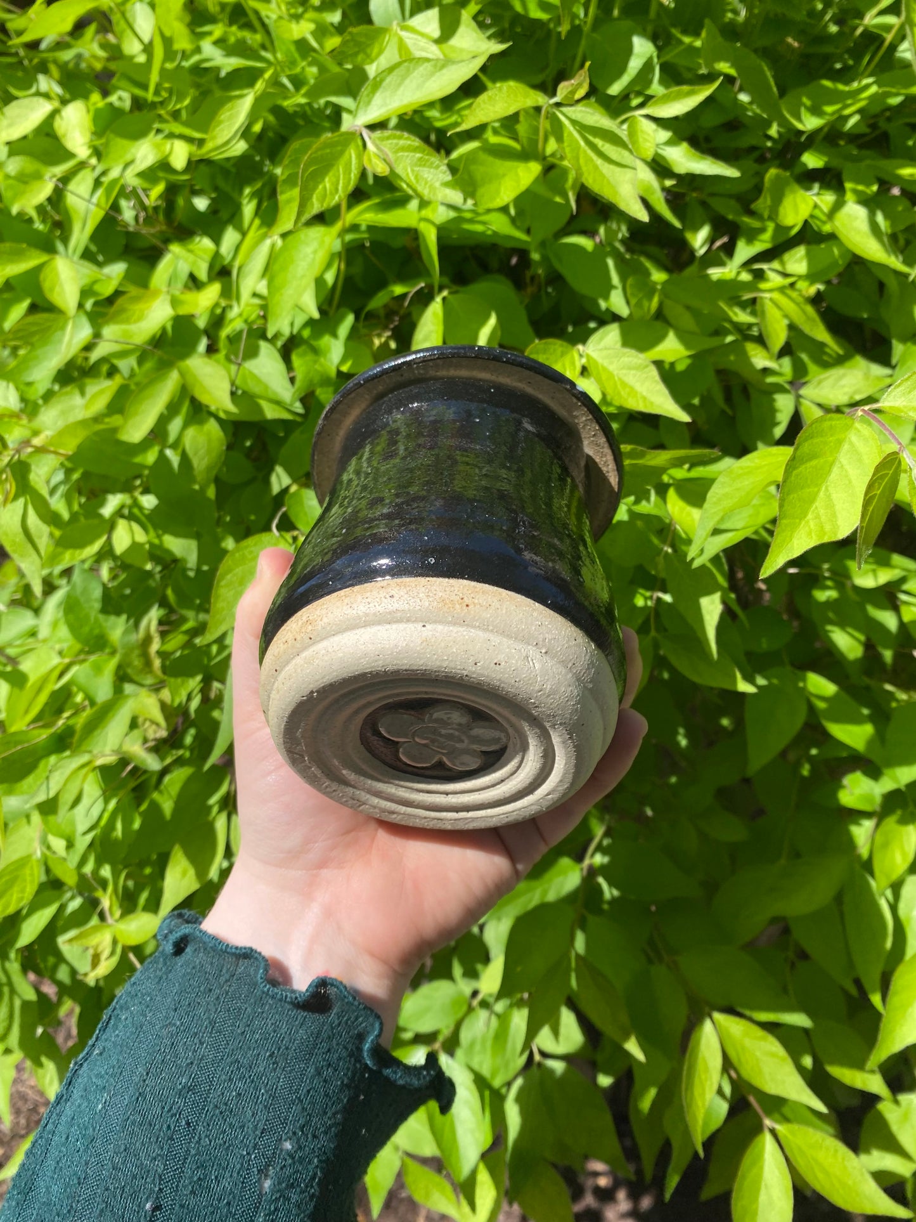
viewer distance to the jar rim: 31.9 centimetres
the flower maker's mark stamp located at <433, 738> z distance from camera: 33.3 centimetres
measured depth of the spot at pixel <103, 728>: 37.9 centimetres
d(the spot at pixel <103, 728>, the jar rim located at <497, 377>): 17.4 centimetres
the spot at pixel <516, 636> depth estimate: 27.0 centimetres
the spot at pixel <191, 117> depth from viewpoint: 38.0 centimetres
